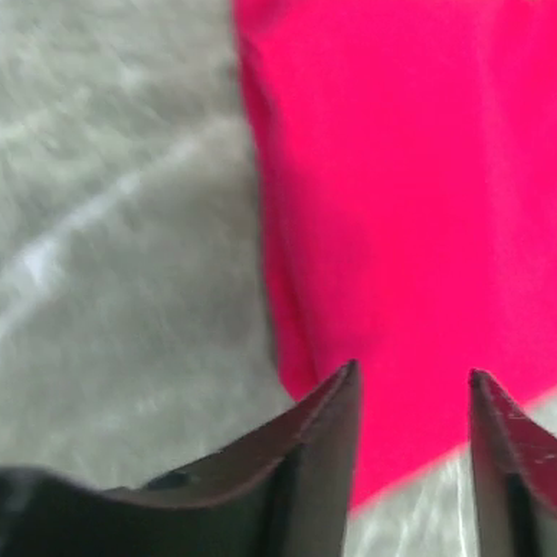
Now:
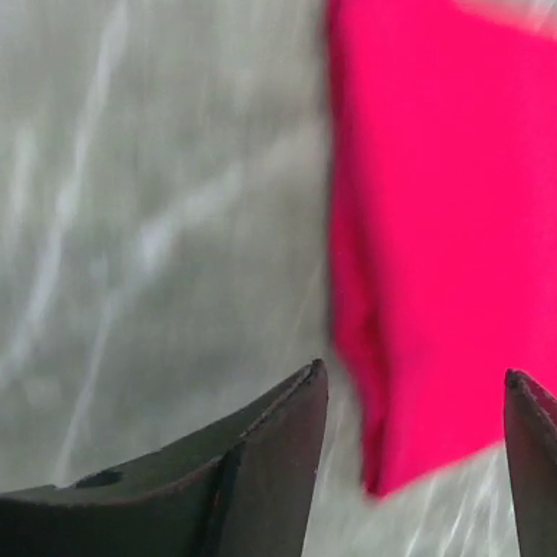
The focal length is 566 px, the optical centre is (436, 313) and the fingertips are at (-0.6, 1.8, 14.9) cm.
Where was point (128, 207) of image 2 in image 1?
[5, 229]
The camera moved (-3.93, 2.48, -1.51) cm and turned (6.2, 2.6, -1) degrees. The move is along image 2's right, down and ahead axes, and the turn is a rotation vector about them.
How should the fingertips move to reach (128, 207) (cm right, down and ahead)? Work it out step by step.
Same point in image 1: (5, 229)
Lens distortion: small
Without the rotation = (5, 229) rotated by (-6.2, -2.6, 1) degrees = (-31, 281)
Parallax in x = -31 - 128 = -159 px
Pixels from centre = -31 - 436 = -467 px
Depth = (focal length * move right - pixels from centre * move ahead) / parallax = (566 * (-3.93) - (-467) * (-1.51)) / (-159) = (-2224.38 - 705.17) / (-159) = -2929.55 / (-159) = 18.4 cm
Right of the camera = (x - centre x) * depth / focal length = (128 - 436) * 18.4 / 566 = -10.0 cm
Down from the camera = (y - centre y) * depth / focal length = (207 - 313) * 18.4 / 566 = -3.4 cm
Offset = (right, down, depth) - fingertips = (-10.0, -3.4, 18.4) - (-0.6, 1.8, 14.9) = (-9.4, -5.2, 3.5) cm
Between the fingers? no
